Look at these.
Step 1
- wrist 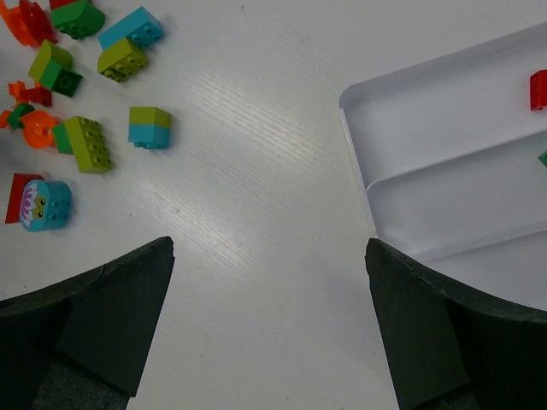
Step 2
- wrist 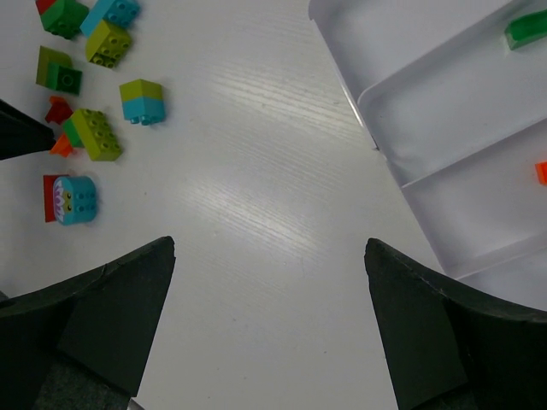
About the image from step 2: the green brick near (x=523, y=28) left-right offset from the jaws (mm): 176 right
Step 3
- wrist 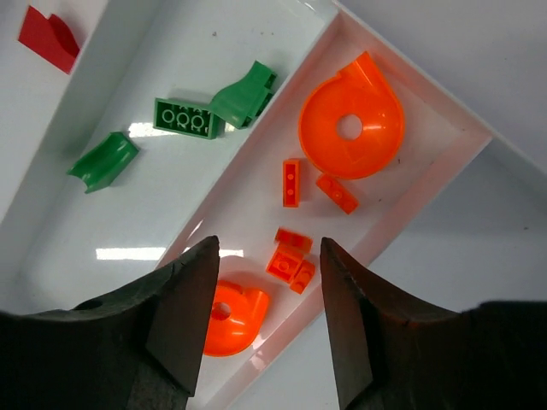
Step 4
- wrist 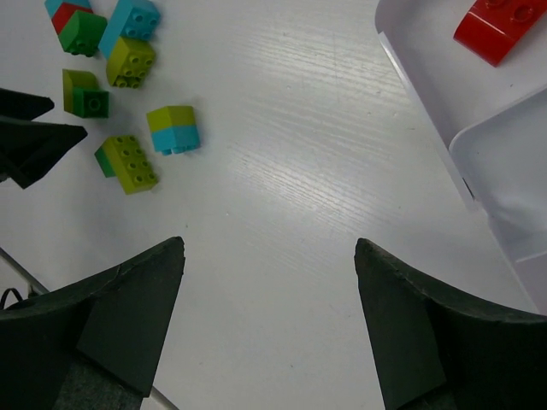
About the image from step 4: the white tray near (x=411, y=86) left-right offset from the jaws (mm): 78 right
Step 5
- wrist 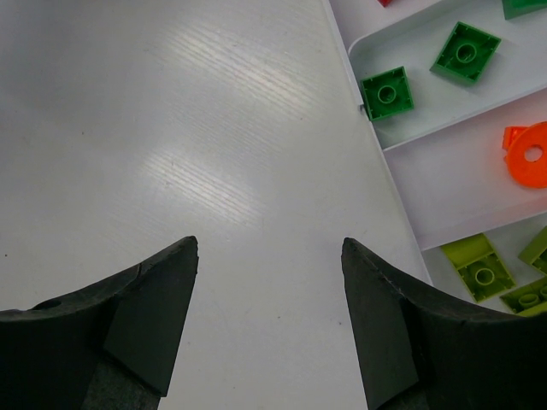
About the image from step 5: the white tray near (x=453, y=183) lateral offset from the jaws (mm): 142 right
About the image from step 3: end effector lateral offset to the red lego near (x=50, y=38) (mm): 113 left
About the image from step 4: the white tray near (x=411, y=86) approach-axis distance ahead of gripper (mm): 90
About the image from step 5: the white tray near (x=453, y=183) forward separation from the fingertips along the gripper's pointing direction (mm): 102
